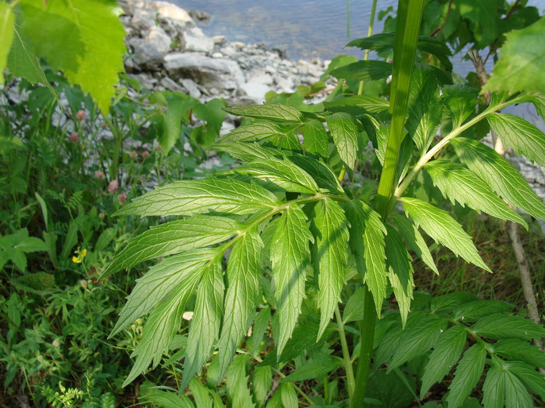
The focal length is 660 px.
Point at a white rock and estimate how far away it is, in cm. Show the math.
Position in the image: (205, 70)
Opposite edges: (165, 61), (244, 78)
Apparent span = sqrt((244 - 165)**2 + (78 - 61)**2) = 81 px
True span ~ 40.0 cm
Depth = focal length * true span / apparent span = 660 * 40.0 / 81 = 325.9 cm
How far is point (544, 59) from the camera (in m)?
0.556
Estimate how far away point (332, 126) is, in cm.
89.4
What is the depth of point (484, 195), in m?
0.837
